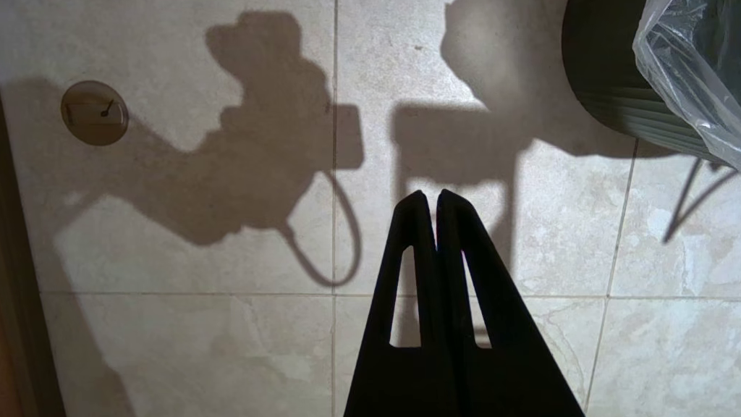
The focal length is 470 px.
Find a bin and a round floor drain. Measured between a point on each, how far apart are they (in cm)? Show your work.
Bin: pixel (600, 70), depth ≈ 37.5 cm
Round floor drain: pixel (95, 111), depth ≈ 43.4 cm
Offset in the image plane ≈ 44.3 cm
Depth offset = 43.4 - 37.5 = 5.9 cm
Straight-line distance = √(offset in the image plane² + depth offset²) = √(44.3² + 5.9²) = 44.7 cm
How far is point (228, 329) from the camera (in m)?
0.507
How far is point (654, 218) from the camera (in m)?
0.497
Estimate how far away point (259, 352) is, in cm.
51.7
